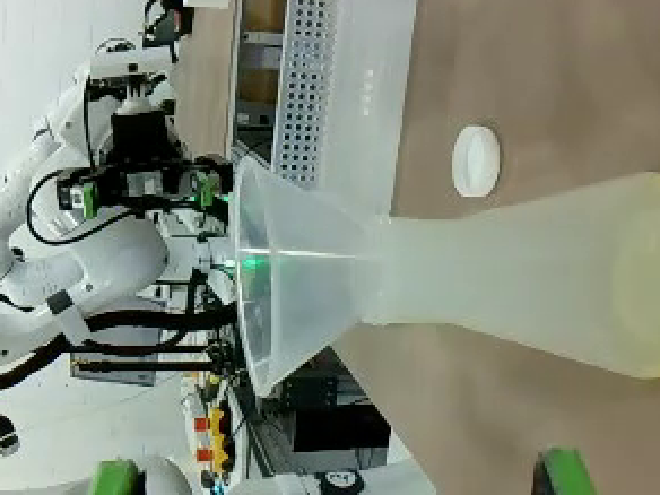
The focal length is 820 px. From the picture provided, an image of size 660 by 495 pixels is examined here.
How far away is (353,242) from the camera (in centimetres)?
33.8

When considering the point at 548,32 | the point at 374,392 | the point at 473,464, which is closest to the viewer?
the point at 548,32

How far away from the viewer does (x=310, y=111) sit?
36.94 inches

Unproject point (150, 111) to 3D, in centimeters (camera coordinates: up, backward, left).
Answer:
(12.4, -72.3, 16.2)

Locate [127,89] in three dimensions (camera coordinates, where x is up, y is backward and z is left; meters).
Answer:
(0.148, -0.734, 0.187)

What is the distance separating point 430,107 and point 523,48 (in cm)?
15.7

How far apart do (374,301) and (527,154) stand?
250 mm

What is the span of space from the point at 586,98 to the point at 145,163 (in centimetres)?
38.4

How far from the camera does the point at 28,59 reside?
424.5 centimetres

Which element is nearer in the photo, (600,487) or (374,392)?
(600,487)

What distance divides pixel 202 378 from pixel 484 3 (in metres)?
2.138

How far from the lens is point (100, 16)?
169.90 inches

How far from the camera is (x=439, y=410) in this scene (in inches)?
26.35

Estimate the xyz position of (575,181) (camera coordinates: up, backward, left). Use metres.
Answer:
(0.041, -0.488, -0.151)

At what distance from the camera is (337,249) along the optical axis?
33.6 centimetres

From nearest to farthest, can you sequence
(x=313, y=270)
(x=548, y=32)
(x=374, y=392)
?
(x=313, y=270)
(x=548, y=32)
(x=374, y=392)

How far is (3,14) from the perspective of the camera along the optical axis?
4145mm

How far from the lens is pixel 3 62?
4207 millimetres

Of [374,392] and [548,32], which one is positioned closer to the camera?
[548,32]

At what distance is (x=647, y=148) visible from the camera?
0.423m

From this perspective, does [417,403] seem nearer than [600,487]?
No

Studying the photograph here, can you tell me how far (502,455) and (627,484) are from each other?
14.4 centimetres

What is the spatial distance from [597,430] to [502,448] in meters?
0.117
